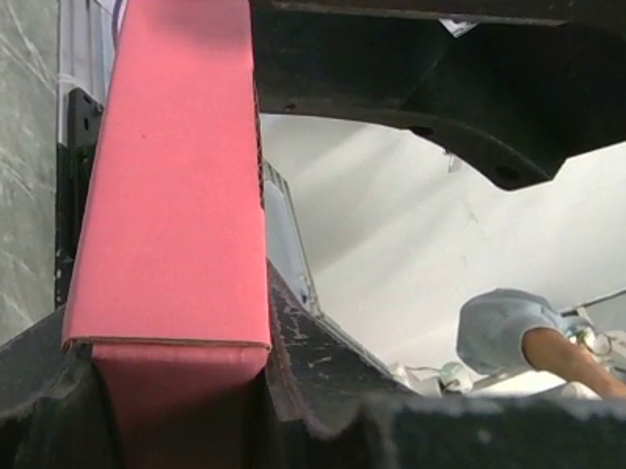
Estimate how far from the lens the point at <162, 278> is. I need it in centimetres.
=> Looks like 9 centimetres.
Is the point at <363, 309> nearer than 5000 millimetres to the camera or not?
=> yes
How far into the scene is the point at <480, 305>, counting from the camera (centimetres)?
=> Roughly 105 centimetres.
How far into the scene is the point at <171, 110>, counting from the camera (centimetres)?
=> 11 centimetres.
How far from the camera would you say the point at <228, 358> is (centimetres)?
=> It's 8 centimetres away.
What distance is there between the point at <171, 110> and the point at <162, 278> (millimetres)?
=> Just about 33 millimetres.
